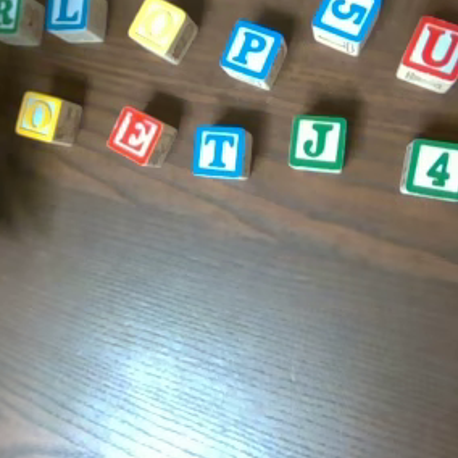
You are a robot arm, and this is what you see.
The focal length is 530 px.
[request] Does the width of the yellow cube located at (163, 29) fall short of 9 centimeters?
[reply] yes
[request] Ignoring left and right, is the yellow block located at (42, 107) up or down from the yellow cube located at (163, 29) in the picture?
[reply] down
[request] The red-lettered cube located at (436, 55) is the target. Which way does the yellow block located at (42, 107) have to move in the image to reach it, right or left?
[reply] right
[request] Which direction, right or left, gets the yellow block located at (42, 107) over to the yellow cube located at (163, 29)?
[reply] right
